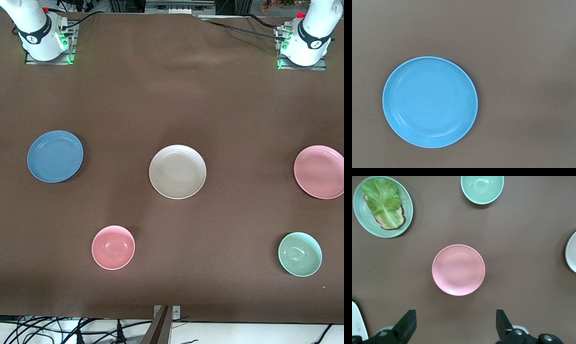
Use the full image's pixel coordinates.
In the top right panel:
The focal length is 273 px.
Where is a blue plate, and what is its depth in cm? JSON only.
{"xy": [430, 102], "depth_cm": 58.2}
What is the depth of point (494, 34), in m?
0.552
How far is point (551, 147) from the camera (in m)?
0.599
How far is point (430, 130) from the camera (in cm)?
59.3
